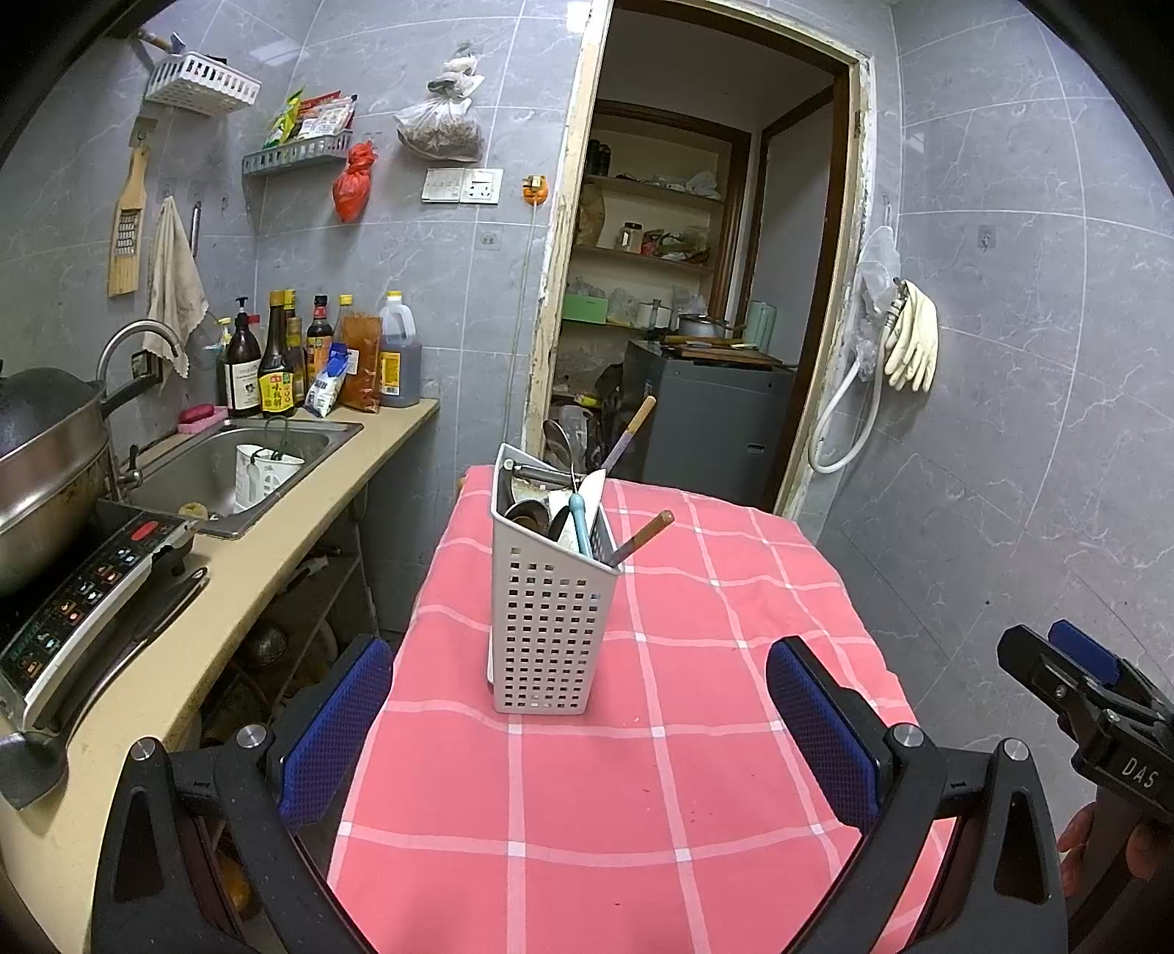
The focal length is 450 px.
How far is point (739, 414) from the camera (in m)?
1.411
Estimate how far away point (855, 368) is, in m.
0.869
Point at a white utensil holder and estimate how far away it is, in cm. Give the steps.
Location: (552, 597)
Edges: (491, 579), (616, 580)
Size in pixels = sqrt((616 - 491)^2 + (580 - 579)^2) = 125 px
Actual size: about 7.1 cm
Distance = focal length * actual size / size in pixels = 450 * 7.1 / 125 = 25.6 cm
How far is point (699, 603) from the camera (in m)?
0.454
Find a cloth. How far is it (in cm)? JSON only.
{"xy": [666, 820], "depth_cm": 24.1}
